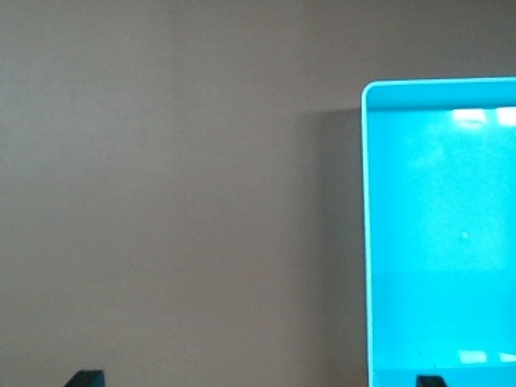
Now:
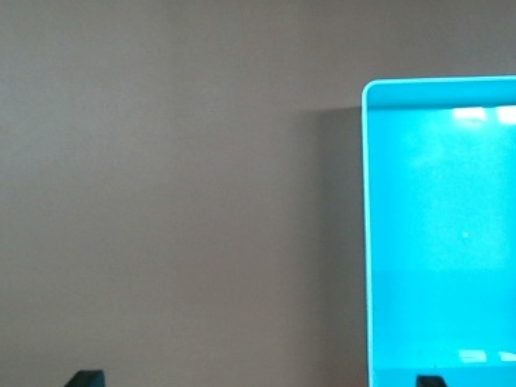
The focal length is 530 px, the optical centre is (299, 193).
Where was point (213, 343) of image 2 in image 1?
[213, 344]
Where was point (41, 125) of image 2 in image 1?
[42, 126]
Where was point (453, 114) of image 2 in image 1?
[453, 115]
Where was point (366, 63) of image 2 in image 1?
[366, 65]
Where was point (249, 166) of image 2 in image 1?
[249, 167]
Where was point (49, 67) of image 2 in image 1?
[50, 69]
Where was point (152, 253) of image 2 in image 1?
[152, 254]
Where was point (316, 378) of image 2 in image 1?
[315, 378]
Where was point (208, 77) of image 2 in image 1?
[208, 78]
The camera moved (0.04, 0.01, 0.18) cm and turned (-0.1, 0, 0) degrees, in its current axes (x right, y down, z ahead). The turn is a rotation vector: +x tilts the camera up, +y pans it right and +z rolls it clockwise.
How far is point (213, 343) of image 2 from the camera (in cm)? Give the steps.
Match in image 1: (213, 344)
Lens distortion: small
Without the rotation = (213, 344) rotated by (0.1, 0, 0) degrees = (213, 343)
Disparity in x = 213 - 213 = 0 px, too small to triangulate
Estimated depth ≈ 60.1 cm
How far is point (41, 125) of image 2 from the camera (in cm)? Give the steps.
Match in image 1: (42, 126)
Lens distortion: small
Without the rotation = (42, 126) rotated by (0.1, 0, 0) degrees = (42, 125)
Disparity in x = 42 - 41 = 1 px, too small to triangulate
Estimated depth ≈ 59.5 cm
